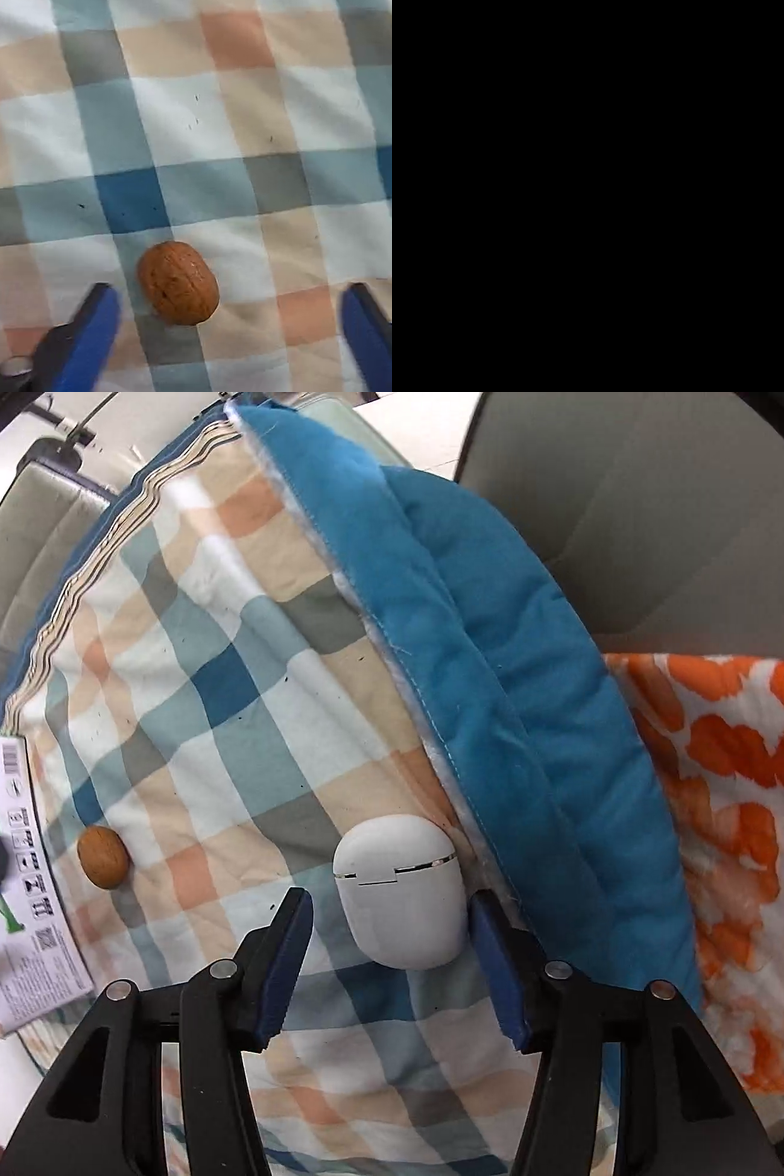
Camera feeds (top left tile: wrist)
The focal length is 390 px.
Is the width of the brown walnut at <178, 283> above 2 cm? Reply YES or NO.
YES
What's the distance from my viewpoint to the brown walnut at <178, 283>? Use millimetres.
161 mm
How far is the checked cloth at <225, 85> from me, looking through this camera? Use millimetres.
175 mm
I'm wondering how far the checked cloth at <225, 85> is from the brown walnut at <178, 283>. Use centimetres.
9.1 cm
